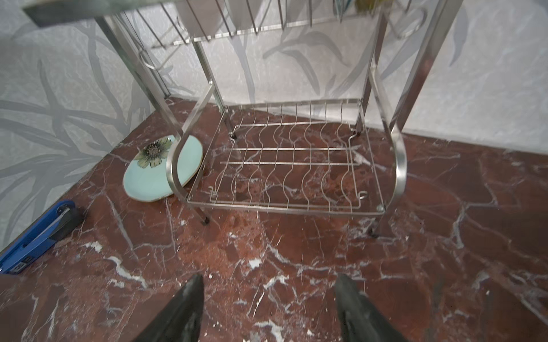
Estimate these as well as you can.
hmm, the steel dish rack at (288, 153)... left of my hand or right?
right
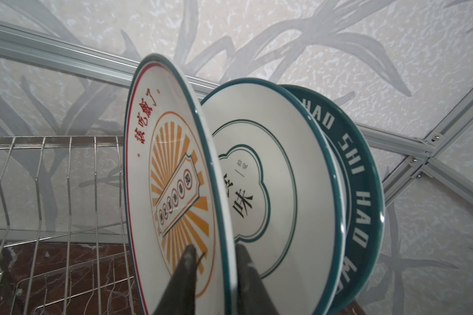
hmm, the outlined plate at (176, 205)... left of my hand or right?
left
